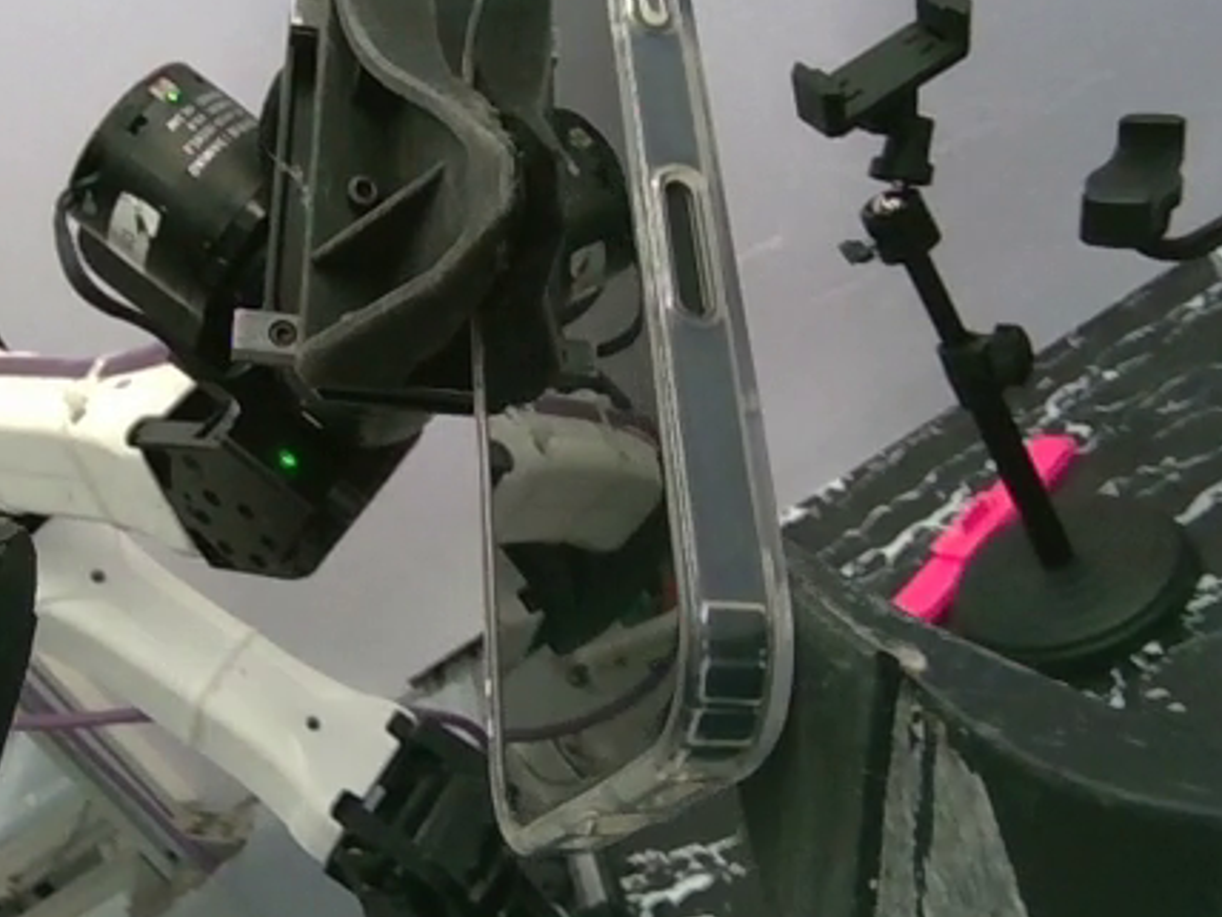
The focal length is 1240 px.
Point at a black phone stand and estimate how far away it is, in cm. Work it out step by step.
Position in the image: (1089, 572)
Edge pixels: (853, 61), (1100, 660)
Size in pixels = sqrt((1100 - 853)**2 + (660 - 61)**2) = 648 px
Physical size ~ 28.9 cm
Distance = focal length * physical size / size in pixels = 1240 * 28.9 / 648 = 55.3 cm
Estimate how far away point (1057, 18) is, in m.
0.778
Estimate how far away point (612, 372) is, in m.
0.132
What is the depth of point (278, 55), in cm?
75.0
